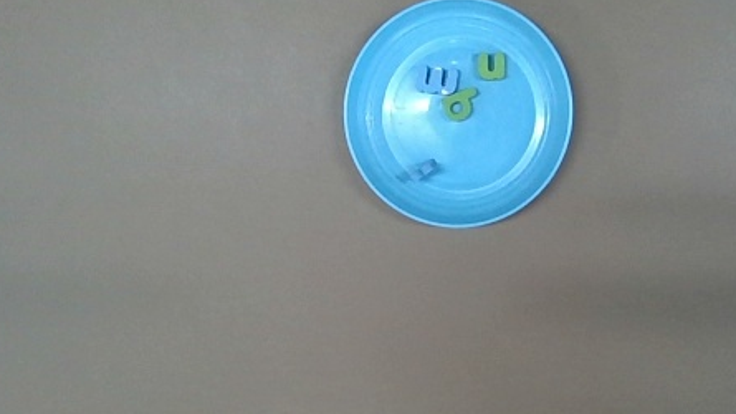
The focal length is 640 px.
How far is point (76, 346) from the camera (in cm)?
63.9
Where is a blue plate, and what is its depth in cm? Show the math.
Pixel: (458, 90)
Edge pixels: (344, 112), (571, 112)
Size in pixels = 571 − 344 = 227 px
Physical size ≈ 19.8 cm
Depth = focal length × physical size / size in pixels = 640 × 19.8 / 227 = 55.8 cm
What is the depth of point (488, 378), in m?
0.612
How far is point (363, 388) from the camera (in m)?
0.623
